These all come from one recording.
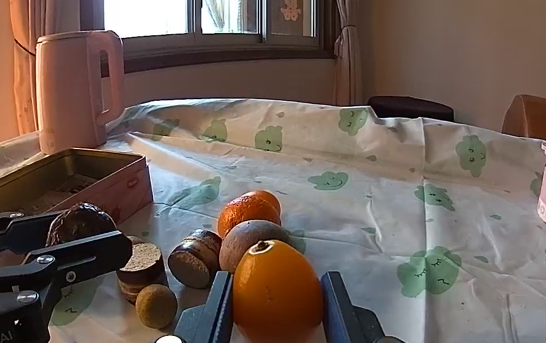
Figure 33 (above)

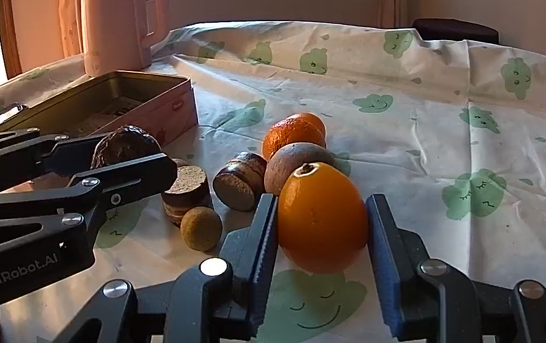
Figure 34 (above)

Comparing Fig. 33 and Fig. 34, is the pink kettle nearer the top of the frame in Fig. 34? yes
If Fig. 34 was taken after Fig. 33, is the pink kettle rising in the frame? yes
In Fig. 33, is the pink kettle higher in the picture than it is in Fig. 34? no
